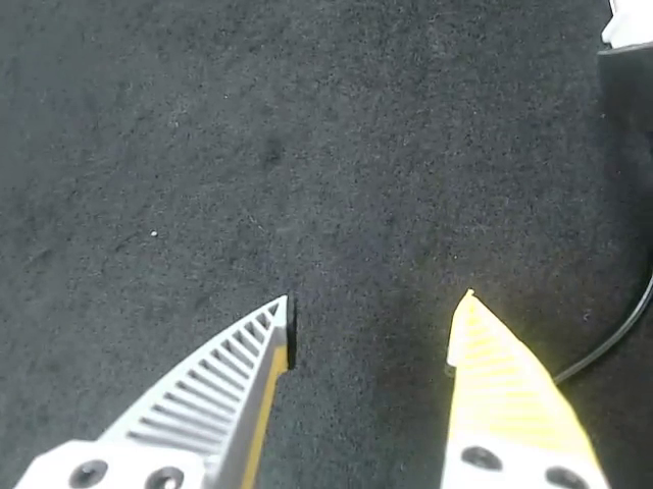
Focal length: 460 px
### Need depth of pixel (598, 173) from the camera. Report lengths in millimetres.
About 164 mm.

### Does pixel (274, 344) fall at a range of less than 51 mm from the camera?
No.

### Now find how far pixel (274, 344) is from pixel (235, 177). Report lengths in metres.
About 0.090 m.

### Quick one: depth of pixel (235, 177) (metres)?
About 0.182 m.

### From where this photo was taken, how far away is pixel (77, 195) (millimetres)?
About 190 mm.

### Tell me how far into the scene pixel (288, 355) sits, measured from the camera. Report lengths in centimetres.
About 11.8 cm.

